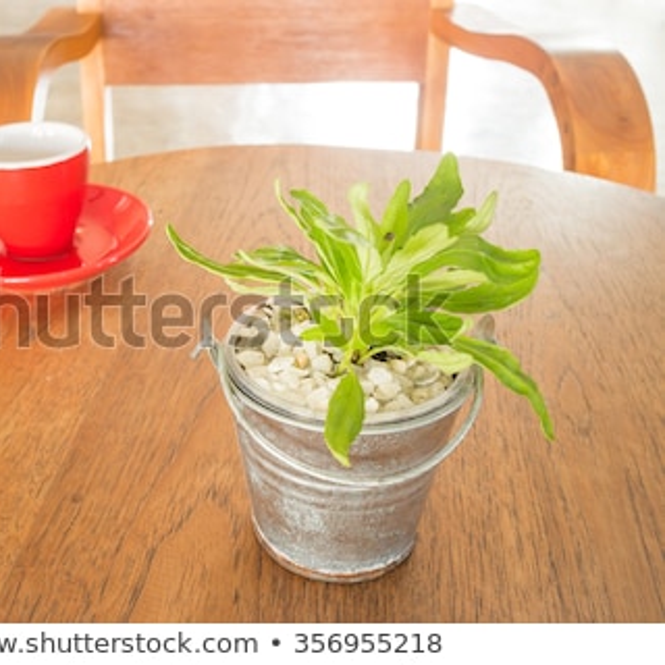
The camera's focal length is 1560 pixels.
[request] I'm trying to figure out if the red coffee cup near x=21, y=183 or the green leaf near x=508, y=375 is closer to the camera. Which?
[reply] The green leaf
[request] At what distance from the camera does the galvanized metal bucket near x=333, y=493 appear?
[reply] 715 mm
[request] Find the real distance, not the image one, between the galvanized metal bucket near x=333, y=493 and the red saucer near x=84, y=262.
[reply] 337 mm
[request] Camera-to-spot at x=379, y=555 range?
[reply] 747 mm
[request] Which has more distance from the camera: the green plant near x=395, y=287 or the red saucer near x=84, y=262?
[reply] The red saucer
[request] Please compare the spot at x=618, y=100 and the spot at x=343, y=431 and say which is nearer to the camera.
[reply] The spot at x=343, y=431
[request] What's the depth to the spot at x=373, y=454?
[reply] 693 mm
